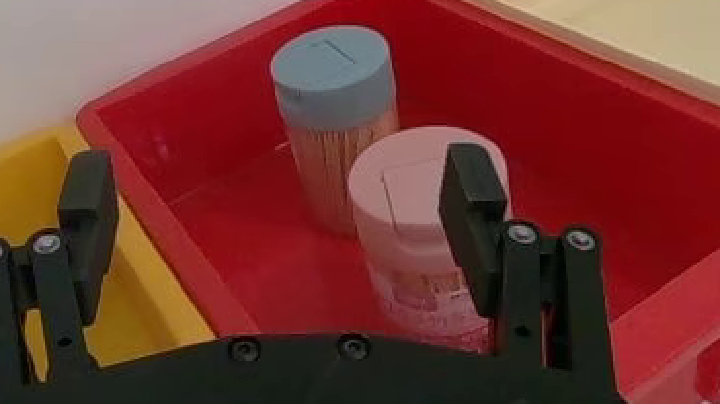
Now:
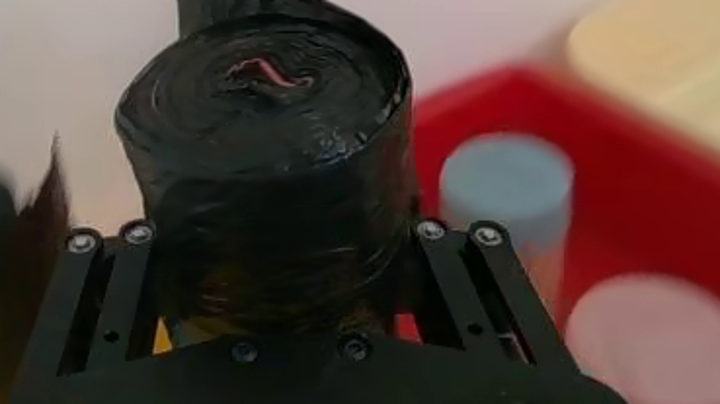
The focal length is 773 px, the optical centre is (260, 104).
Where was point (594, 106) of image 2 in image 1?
[441, 3]
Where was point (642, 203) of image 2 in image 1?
[490, 92]
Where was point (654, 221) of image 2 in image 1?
[501, 108]
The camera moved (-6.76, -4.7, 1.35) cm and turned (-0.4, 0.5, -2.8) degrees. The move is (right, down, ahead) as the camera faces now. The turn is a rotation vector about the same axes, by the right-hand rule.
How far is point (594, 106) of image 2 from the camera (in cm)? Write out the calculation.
Match in image 1: (441, 3)
Lens distortion: small
Corrected for the turn = (441, 3) rotated by (0.4, -0.5, 2.8) degrees = (439, 7)
Parallax in x = 439 − 594 = -155 px
Pixels from centre = 439 − 260 = 179 px
Depth = (focal length × move right − pixels from centre × move ahead) ÷ parallax = (773 × (-6.76) − 179 × 1.35) ÷ (-155) = (-5225.48 − 241.65) ÷ (-155) = -5467.13 ÷ (-155) = 35.3 cm
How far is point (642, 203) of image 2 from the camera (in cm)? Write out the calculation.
Match in image 1: (490, 92)
Lens distortion: small
Corrected for the turn = (490, 92) rotated by (0.4, -0.5, 2.8) degrees = (483, 98)
Parallax in x = 483 − 642 = -159 px
Pixels from centre = 483 − 260 = 223 px
Depth = (focal length × move right − pixels from centre × move ahead) ÷ parallax = (773 × (-6.76) − 223 × 1.35) ÷ (-159) = (-5225.48 − 301.05) ÷ (-159) = -5526.53 ÷ (-159) = 34.8 cm
